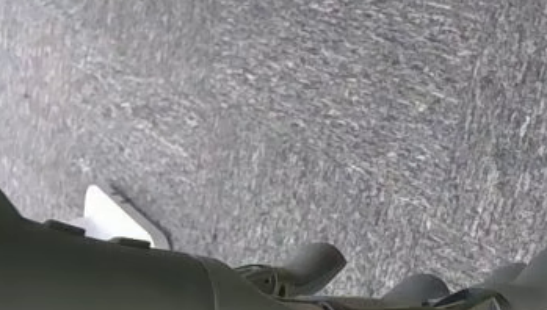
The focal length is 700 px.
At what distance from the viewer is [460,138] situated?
17.68 inches

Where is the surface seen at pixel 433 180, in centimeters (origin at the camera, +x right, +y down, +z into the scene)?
(10.9, 1.7, 46.4)

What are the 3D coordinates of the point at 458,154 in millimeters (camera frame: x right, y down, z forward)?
(122, -1, 450)

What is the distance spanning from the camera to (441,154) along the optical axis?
0.460 meters

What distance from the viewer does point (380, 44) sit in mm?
494

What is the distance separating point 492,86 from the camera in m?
0.431

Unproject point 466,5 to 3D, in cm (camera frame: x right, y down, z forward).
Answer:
(12.5, -9.7, 44.2)

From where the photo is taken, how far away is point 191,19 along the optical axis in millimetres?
637

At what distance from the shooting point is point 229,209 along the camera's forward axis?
24.08 inches

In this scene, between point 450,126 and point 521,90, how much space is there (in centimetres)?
5.6

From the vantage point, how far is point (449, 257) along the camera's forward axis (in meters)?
0.452

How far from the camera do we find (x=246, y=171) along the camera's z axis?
1.955 ft

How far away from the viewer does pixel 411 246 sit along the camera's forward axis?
0.474 m

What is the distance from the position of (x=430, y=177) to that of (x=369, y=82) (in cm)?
8.5
